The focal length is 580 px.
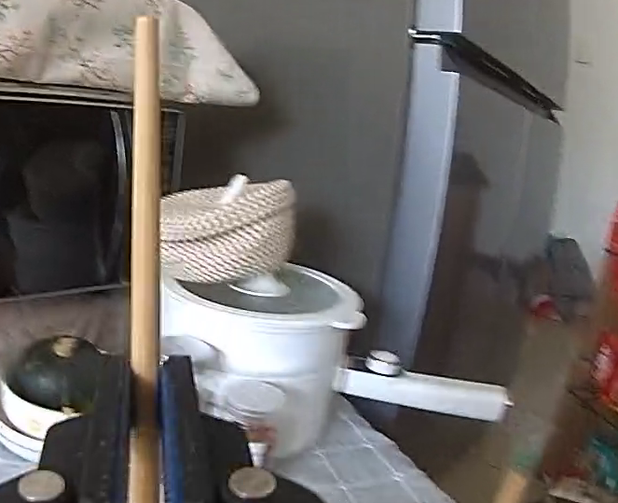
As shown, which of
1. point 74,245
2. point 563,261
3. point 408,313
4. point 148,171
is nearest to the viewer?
point 148,171

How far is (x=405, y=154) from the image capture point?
2.503ft

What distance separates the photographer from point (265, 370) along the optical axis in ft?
1.83

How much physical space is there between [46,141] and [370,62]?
1.479 ft

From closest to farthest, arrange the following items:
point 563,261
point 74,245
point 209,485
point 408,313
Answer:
1. point 209,485
2. point 74,245
3. point 408,313
4. point 563,261

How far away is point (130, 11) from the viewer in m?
0.62

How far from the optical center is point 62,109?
0.60 meters

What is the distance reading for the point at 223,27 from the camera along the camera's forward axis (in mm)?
927

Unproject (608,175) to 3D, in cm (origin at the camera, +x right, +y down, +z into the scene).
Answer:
(161.5, -36.1, 272.3)

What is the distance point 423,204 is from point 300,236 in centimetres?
21.0

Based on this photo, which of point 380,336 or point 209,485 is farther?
point 380,336

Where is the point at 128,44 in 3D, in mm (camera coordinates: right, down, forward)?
(-208, -250, 632)

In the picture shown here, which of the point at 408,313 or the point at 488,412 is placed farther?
the point at 408,313

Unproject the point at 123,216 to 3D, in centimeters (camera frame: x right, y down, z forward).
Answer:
(-24.0, -4.5, 71.8)

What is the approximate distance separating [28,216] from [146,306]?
0.58 meters

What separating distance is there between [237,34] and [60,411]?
672 mm

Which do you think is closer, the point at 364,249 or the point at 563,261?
the point at 364,249

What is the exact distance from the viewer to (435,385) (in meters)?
0.64

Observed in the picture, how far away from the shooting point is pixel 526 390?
1740 millimetres

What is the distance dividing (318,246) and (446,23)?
1.215 ft

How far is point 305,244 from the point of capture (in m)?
0.87

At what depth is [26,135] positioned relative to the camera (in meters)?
0.57

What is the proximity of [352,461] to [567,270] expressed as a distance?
235.9 cm
